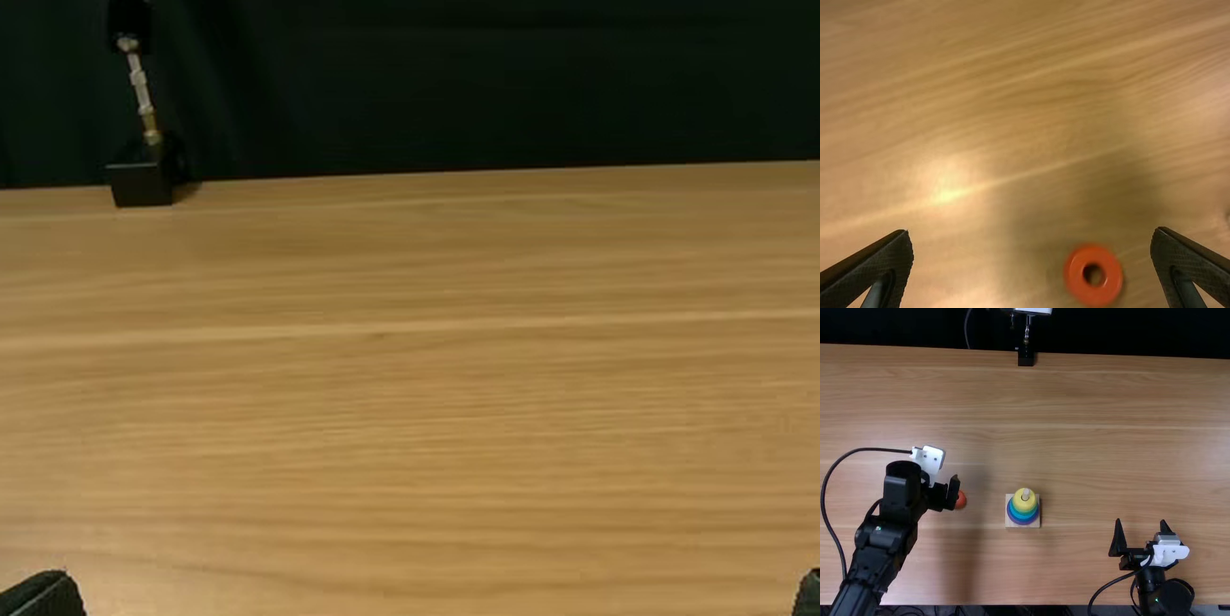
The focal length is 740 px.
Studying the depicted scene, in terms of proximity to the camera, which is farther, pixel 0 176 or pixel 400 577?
pixel 0 176

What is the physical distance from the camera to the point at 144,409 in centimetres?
36.9

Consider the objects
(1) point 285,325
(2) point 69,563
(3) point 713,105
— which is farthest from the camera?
(3) point 713,105

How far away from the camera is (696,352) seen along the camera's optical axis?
0.385 m

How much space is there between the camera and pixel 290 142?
2.382 ft

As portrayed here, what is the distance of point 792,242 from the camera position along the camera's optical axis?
48.7 centimetres

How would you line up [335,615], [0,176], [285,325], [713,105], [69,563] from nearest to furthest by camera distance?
[335,615]
[69,563]
[285,325]
[713,105]
[0,176]

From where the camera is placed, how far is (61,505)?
0.314 metres

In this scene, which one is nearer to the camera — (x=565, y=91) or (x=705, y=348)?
(x=705, y=348)

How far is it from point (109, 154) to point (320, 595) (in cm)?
58.8

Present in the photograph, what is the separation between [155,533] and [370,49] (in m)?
0.504

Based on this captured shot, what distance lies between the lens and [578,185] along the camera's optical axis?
58.2 cm

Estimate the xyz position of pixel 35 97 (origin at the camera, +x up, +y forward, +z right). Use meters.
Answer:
(0.197, 0.702, -0.350)

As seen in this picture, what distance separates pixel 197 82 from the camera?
0.702 metres

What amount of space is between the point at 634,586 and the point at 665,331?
0.584 feet

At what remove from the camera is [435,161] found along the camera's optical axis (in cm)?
72.6

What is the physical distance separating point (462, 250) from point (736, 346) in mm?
187

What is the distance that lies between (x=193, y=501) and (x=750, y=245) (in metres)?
0.387

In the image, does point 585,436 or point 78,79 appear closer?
point 585,436

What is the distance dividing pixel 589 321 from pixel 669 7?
374 millimetres

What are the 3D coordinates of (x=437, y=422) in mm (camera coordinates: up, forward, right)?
(-55, 348, 13)

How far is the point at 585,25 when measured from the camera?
0.654 meters

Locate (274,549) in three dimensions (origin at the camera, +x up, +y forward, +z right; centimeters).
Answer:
(-9.6, 28.8, -5.3)
